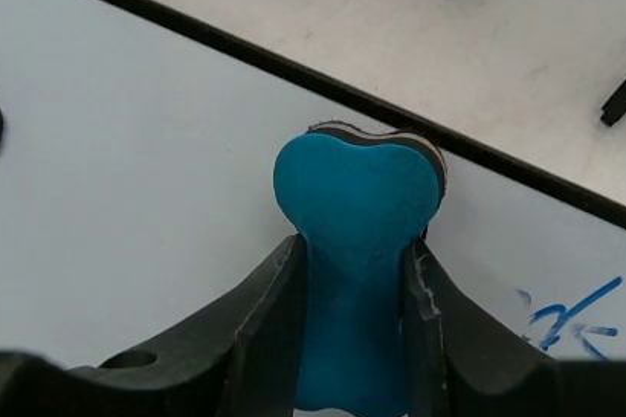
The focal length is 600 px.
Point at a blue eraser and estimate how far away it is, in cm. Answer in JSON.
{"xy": [361, 194], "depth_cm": 13.2}
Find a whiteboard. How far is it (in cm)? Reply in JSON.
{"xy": [52, 274], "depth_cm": 20.1}
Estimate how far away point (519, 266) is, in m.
0.17
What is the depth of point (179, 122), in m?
0.18
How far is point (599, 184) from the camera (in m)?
0.36
